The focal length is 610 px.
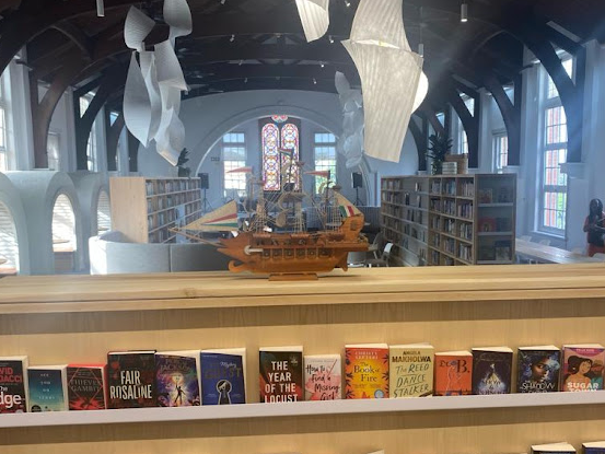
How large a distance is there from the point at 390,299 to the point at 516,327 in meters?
0.50

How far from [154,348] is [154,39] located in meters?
11.7

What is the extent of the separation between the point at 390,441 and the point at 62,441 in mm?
1127

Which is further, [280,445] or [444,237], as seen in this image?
[444,237]

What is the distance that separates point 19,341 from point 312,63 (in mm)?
17264

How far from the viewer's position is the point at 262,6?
1440 centimetres

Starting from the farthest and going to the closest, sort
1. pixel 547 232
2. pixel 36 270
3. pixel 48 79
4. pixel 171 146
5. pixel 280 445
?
1. pixel 48 79
2. pixel 547 232
3. pixel 36 270
4. pixel 171 146
5. pixel 280 445

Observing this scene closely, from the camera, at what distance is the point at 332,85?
20.3 metres

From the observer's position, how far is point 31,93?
1290 cm

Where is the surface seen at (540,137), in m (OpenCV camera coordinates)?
(4.57, -1.72, 11.63)

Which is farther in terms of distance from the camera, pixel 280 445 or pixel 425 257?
pixel 425 257

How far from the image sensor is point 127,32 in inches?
208

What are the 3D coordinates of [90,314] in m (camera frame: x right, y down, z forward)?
(-0.72, 0.30, 2.12)

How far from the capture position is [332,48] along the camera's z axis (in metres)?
15.1

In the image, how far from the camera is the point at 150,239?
11375 millimetres

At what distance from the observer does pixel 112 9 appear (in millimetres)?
12048

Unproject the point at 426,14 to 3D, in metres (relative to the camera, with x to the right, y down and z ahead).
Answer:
(2.39, -4.08, 11.90)

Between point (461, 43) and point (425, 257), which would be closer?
point (425, 257)

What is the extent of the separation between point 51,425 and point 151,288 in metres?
0.55

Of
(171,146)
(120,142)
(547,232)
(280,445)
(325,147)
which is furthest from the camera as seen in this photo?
(325,147)

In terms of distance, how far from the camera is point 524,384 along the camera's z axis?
6.90ft

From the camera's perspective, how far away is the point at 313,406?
203cm

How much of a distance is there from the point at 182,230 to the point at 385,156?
0.95 m
